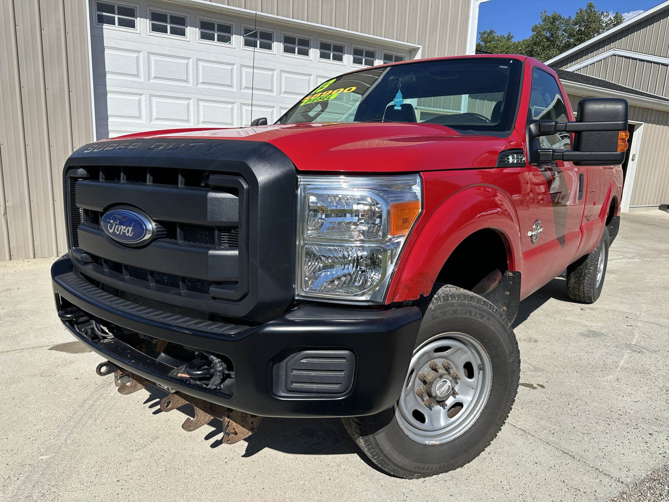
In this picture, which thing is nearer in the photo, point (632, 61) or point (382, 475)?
point (382, 475)

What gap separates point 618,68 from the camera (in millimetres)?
16203

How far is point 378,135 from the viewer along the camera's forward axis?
1.99 m

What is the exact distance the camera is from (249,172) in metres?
1.62

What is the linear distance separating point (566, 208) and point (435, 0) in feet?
22.1

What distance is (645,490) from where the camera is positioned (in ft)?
6.92

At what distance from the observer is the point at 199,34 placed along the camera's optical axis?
665cm

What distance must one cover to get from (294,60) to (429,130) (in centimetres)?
577

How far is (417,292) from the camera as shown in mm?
1778

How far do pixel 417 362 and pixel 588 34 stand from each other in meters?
52.2

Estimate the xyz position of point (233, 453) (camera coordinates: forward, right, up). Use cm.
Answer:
(234, -49, -98)

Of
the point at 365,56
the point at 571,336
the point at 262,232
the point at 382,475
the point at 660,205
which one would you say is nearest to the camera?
the point at 262,232

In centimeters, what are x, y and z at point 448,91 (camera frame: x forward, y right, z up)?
(295, 69, 97)

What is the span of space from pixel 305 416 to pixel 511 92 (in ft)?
6.80

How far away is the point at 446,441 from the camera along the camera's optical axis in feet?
7.07

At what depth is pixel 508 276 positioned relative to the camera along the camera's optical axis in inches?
100

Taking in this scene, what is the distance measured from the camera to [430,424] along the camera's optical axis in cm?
214

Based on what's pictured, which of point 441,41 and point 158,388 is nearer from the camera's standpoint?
point 158,388

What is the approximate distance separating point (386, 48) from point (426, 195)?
24.0 feet

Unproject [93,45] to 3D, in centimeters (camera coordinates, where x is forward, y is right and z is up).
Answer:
(603, -300, 256)

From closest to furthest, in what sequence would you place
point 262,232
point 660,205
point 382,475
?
point 262,232 < point 382,475 < point 660,205

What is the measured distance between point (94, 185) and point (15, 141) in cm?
461

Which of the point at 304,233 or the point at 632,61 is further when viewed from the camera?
the point at 632,61
